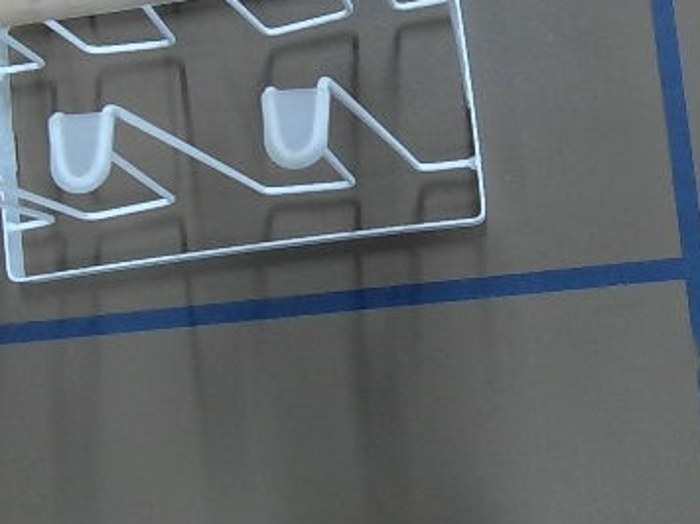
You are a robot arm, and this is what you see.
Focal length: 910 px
Input: Can you measure the spot at pixel 618,148 to the spot at pixel 671,50? Use inches. Round it. Don't use digits.
Output: two inches
Input: How far into the scene is the spot at pixel 379,67, counting from the camera? Use inches. Round it. Don't use digits.
Output: seventeen inches
Input: What's the distance to the spot at pixel 438,247 from the camera position? Use inches. Round it. Don't use digits.
Output: sixteen inches
Input: Camera distance of the spot at pixel 671,50? Use inches. Round it. Don't use digits.
Output: sixteen inches
Input: What depth would a depth sensor at the camera report for the spot at pixel 610,363? Use inches. Round it. Don't use digits.
Output: sixteen inches
Input: Work out how far the spot at pixel 139,284 is from the camera's viewpoint. Use inches. Round it. Don't use digits.
Output: seventeen inches
Input: Any idea how far the spot at pixel 610,363 is from the spot at pixel 139,284? Use inches. Round it. Don't use digits.
Output: nine inches
